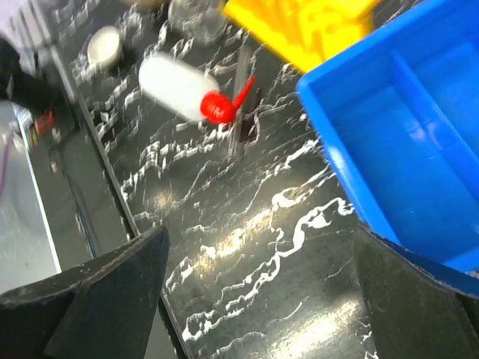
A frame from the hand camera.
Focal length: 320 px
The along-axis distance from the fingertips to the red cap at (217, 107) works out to 230 mm.
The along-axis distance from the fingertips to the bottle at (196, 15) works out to 355 mm.
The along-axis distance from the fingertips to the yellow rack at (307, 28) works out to 280 mm.
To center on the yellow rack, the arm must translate right.
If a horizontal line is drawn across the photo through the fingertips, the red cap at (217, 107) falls above it.
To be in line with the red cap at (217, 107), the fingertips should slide 50 mm to the left.
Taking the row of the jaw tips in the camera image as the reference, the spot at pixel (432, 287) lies below it.
